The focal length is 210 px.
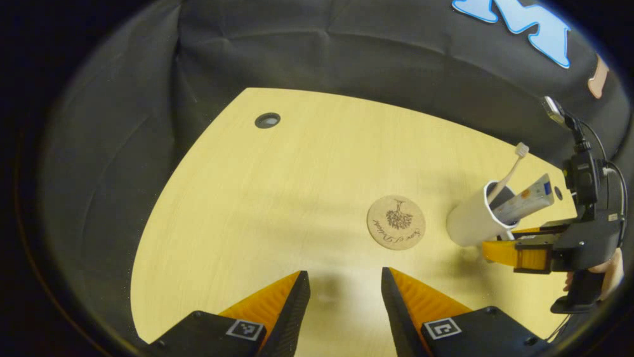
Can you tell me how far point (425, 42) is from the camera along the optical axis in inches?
11.76

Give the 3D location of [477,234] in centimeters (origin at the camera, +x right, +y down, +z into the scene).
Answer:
(21.1, 8.3, 19.8)

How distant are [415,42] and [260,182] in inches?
18.06

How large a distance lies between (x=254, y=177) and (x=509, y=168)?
1.928ft

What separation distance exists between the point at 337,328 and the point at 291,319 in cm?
18.6

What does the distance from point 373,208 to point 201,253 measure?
279mm

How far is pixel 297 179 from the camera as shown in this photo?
32.8 cm

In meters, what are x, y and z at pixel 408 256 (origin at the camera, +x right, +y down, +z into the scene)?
(0.128, 0.127, 0.249)

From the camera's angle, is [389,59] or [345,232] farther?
[389,59]

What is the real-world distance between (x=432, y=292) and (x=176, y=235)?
35.6cm

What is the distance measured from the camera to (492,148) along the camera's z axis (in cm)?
37.5

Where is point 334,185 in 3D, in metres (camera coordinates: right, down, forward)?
(0.028, 0.013, 0.321)

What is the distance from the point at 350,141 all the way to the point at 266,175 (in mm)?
169

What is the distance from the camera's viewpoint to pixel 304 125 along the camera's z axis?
0.403 meters

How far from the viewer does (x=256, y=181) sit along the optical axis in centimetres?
32.7

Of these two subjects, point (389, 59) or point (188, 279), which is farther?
point (389, 59)

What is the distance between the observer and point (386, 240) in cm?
26.4

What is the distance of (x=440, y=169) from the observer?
322 millimetres

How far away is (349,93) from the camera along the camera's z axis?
1.609ft

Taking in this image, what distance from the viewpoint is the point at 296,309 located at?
9.2cm

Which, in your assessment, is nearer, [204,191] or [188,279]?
[188,279]
